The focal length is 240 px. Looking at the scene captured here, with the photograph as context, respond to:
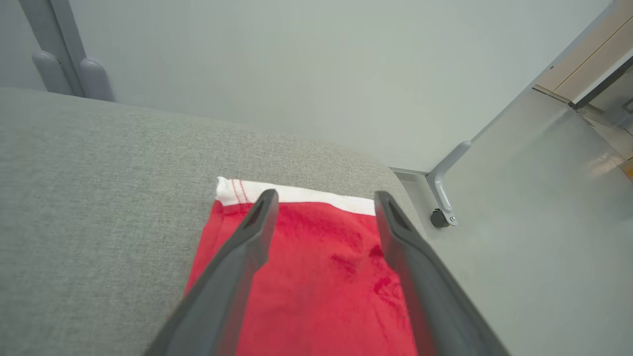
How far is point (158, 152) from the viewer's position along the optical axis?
218 mm

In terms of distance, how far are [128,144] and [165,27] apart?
32.0 cm

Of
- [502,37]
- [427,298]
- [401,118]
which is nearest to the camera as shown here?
[427,298]

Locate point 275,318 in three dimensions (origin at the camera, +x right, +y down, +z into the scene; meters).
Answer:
(-0.021, 0.073, 0.126)

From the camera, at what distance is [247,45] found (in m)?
0.454

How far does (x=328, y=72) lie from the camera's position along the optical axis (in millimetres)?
516

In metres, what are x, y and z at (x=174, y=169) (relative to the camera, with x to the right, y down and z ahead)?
(-0.124, -0.007, 0.212)

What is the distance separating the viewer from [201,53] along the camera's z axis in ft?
1.487

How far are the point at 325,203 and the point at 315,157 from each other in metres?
0.134

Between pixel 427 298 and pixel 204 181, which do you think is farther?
pixel 204 181

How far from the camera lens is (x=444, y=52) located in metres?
0.510

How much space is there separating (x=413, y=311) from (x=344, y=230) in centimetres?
9.8

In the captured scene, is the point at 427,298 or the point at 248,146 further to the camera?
the point at 248,146

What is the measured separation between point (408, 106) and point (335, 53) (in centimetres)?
24.2

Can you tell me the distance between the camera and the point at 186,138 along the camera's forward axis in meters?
0.241

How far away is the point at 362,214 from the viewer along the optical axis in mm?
183

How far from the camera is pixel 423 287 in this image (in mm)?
66

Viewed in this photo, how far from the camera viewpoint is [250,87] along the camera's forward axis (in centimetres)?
51.9

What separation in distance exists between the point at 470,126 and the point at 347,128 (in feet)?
1.184

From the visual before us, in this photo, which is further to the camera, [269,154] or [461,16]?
[461,16]

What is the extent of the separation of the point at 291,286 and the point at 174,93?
524 mm

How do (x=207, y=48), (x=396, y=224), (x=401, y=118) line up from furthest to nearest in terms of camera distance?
1. (x=401, y=118)
2. (x=207, y=48)
3. (x=396, y=224)

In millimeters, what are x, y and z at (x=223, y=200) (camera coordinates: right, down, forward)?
(-61, 15, 161)
